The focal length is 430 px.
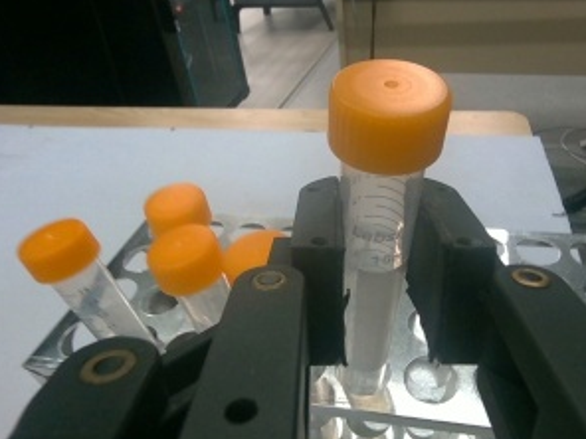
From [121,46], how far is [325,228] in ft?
5.390

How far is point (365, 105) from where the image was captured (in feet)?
0.216

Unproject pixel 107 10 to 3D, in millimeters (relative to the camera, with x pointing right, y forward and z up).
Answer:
(-580, 1435, 664)

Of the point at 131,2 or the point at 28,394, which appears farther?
the point at 131,2

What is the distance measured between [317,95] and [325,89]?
3.42 inches

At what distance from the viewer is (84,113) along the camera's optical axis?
645 millimetres

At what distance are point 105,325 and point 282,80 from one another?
253.9 centimetres

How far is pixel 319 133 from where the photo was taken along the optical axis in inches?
18.00

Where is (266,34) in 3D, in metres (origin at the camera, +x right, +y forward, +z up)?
(-0.198, 3.409, 1.451)

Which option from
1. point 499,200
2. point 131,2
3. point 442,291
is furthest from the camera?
point 131,2

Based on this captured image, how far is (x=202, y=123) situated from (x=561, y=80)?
219.2 centimetres

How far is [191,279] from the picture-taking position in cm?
12.6

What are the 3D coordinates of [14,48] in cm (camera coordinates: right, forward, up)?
(-74.5, 125.4, 46.4)

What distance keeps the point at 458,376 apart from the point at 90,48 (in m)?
1.565

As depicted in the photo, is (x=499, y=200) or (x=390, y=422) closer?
(x=390, y=422)

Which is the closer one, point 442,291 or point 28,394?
point 442,291

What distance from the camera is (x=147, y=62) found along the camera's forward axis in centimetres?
155.9

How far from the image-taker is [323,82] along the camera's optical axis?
8.051 feet

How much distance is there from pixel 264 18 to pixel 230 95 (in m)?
2.108

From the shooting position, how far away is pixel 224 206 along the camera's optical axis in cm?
37.8

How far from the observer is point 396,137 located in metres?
0.066

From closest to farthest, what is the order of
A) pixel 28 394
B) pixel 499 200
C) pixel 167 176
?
pixel 28 394
pixel 499 200
pixel 167 176

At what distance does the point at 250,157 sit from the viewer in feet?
1.445
